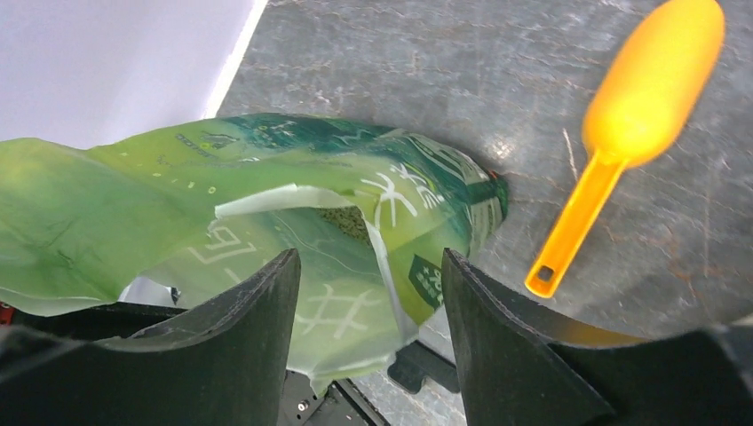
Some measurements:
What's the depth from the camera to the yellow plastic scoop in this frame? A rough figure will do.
Approx. 248 mm.
